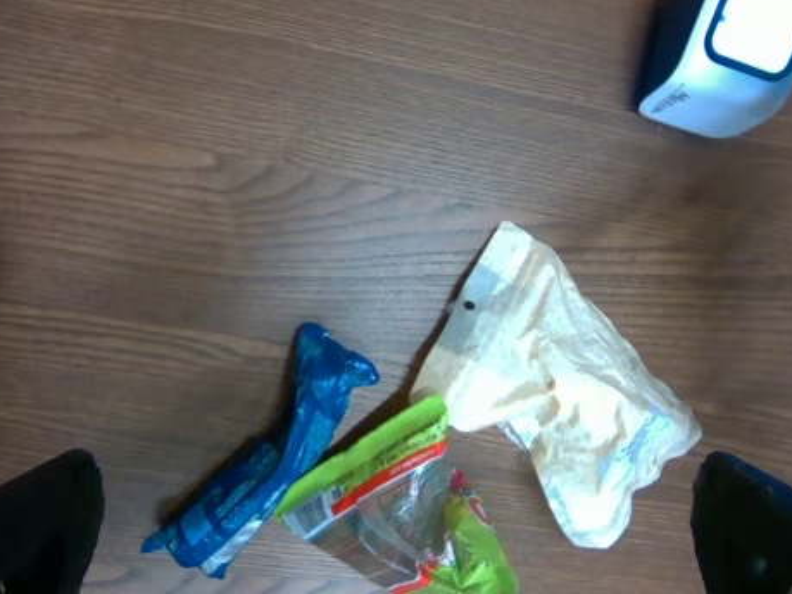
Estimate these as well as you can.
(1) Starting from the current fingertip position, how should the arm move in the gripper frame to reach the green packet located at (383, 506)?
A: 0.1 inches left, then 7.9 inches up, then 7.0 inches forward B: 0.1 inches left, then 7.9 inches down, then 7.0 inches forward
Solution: B: 0.1 inches left, then 7.9 inches down, then 7.0 inches forward
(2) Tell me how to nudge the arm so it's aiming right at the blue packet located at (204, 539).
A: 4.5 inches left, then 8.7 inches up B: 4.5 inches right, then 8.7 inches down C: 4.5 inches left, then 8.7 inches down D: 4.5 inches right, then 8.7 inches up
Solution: C: 4.5 inches left, then 8.7 inches down
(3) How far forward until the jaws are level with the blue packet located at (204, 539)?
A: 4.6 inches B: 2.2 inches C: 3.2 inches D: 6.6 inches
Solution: D: 6.6 inches
